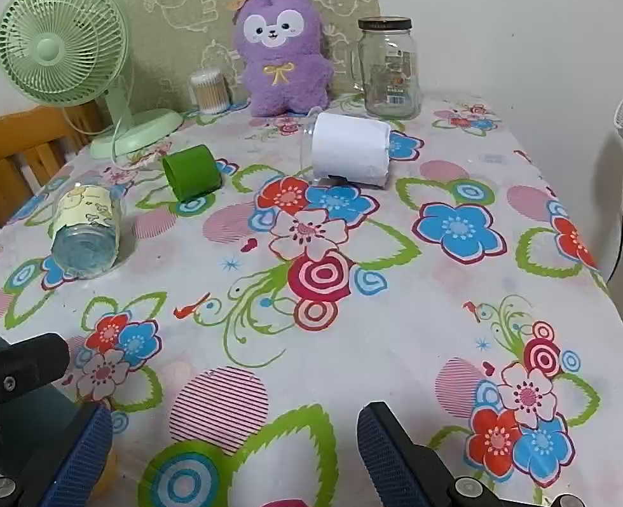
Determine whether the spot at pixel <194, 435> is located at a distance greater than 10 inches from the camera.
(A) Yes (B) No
(B) No

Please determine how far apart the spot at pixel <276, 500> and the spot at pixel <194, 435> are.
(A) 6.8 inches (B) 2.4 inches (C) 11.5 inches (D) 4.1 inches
(B) 2.4 inches

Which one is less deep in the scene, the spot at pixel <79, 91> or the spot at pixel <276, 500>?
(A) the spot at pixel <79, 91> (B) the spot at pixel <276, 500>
(B) the spot at pixel <276, 500>

